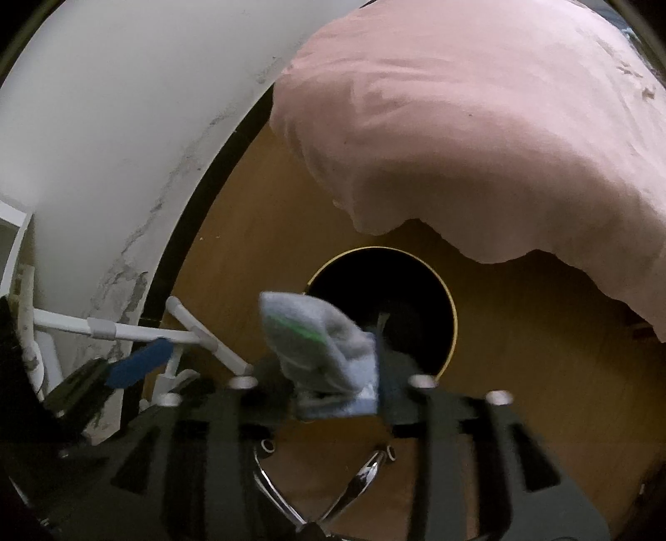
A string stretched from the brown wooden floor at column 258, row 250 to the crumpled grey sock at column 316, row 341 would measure 28.0 in.
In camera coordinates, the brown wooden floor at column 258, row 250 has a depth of 28.9 in.
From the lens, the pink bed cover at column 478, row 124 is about 7.3 in away.
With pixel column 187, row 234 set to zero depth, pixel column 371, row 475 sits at -15.4 in.
